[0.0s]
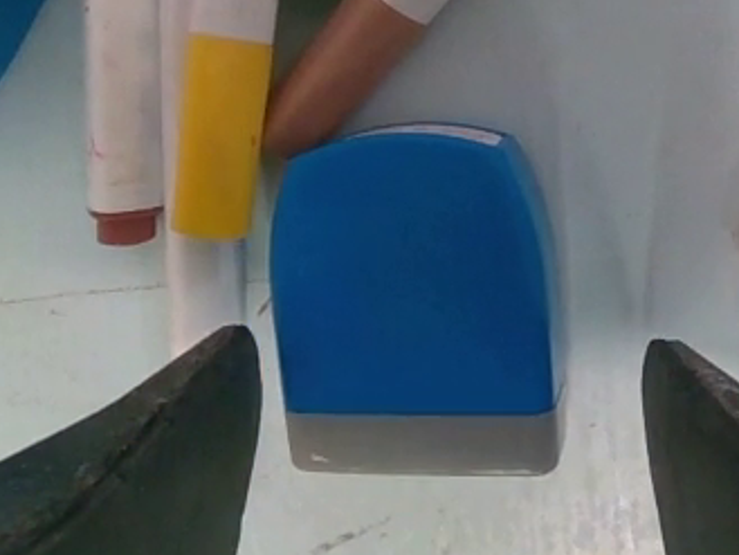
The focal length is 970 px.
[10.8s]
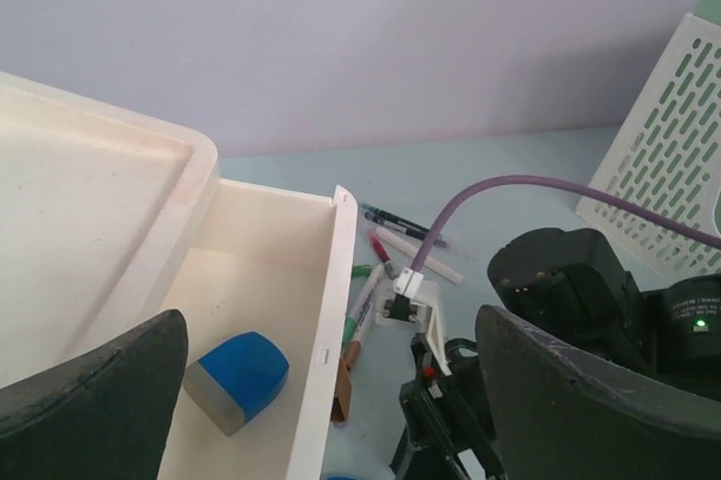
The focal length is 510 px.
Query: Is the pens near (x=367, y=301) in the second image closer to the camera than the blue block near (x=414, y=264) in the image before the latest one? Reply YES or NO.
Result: NO
